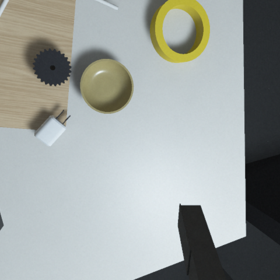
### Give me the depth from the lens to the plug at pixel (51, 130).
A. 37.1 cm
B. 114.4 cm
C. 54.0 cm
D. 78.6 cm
A

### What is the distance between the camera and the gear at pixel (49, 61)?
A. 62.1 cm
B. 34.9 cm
B

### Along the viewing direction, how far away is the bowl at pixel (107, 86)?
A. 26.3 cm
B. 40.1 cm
B

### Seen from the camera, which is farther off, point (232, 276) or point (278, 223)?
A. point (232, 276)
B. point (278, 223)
A

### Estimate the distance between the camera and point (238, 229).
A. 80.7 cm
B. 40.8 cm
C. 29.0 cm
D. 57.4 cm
D

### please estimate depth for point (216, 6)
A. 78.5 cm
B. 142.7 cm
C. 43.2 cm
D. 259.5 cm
C

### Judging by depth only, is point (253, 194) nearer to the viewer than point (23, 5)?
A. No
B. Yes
A

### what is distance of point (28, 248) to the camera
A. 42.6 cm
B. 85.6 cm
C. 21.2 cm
A

